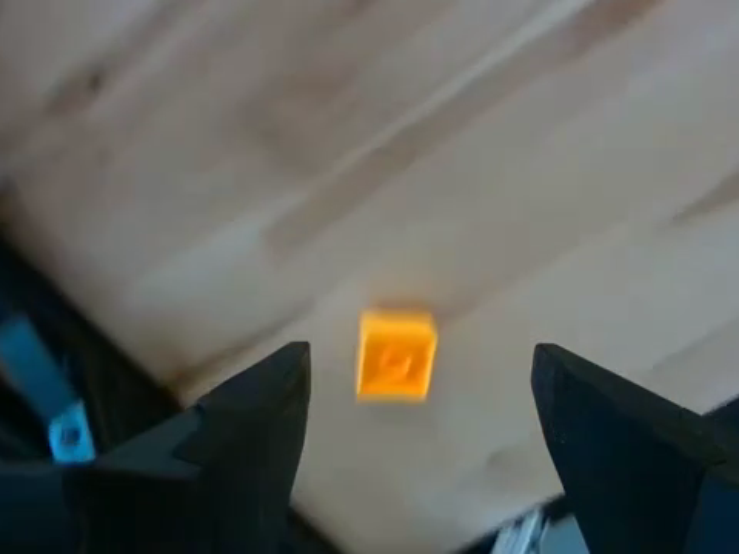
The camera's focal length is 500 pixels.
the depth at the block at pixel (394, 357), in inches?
8.7 inches.

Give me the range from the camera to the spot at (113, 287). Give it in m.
0.220 metres.

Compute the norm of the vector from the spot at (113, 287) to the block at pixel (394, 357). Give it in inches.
5.0 inches.

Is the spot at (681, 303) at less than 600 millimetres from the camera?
Yes.

